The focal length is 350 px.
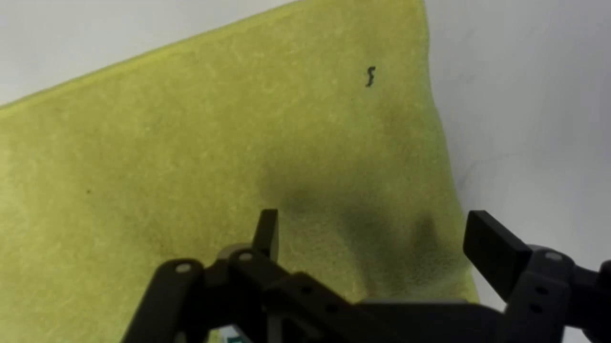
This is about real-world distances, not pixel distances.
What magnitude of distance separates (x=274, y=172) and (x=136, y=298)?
0.101 meters

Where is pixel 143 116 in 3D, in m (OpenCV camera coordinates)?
(-0.079, -0.028, 0.171)

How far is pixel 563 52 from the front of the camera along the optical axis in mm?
187

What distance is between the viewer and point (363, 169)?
18.8cm

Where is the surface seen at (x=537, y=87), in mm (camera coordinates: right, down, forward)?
(125, -47, 190)

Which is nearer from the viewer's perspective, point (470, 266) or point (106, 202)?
point (106, 202)

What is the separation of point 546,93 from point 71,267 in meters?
0.268

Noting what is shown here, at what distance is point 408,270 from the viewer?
0.203m

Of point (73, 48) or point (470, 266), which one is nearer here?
point (73, 48)

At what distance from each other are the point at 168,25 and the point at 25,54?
66mm

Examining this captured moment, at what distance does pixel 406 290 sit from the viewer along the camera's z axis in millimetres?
205

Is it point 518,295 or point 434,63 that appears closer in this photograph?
point 518,295

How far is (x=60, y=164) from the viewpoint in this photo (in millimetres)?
171

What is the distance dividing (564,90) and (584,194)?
0.063 meters

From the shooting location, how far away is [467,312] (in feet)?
0.302

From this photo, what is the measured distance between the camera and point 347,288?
201mm

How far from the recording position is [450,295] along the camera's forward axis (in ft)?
0.686
